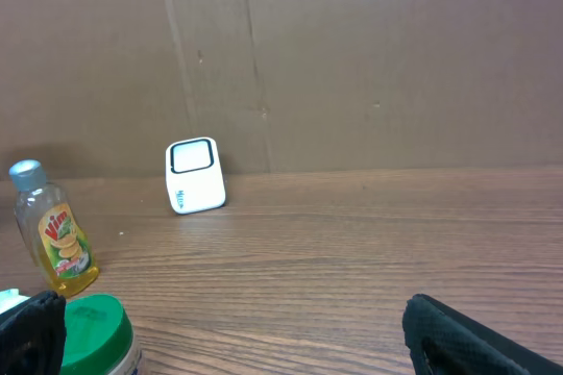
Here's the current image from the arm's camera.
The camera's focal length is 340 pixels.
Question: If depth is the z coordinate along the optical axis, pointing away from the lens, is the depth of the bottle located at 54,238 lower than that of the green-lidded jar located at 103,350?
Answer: no

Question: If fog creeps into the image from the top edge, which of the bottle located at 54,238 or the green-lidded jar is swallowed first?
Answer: the bottle

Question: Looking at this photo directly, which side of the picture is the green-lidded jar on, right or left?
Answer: left

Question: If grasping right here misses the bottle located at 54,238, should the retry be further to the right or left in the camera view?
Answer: left

